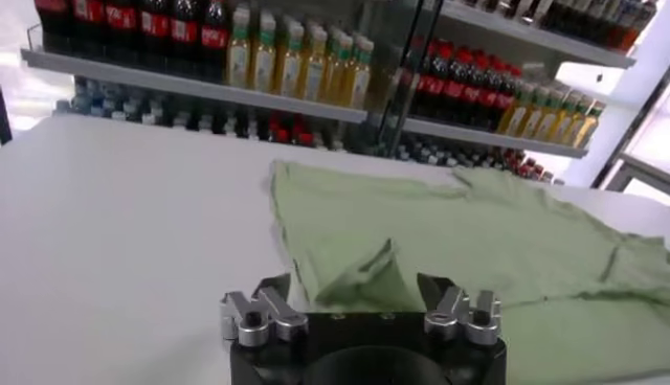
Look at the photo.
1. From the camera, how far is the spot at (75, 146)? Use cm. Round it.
roughly 39cm
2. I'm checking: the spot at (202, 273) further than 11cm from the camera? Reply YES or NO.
YES
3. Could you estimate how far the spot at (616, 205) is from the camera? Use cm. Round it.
roughly 69cm
